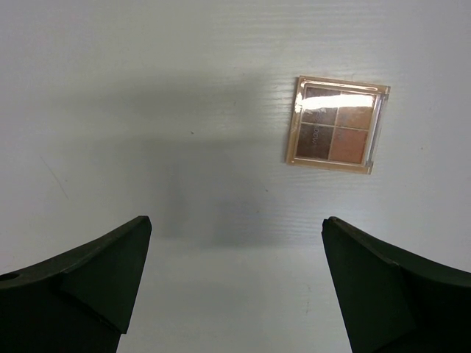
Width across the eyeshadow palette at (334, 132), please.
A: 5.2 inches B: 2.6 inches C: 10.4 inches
B

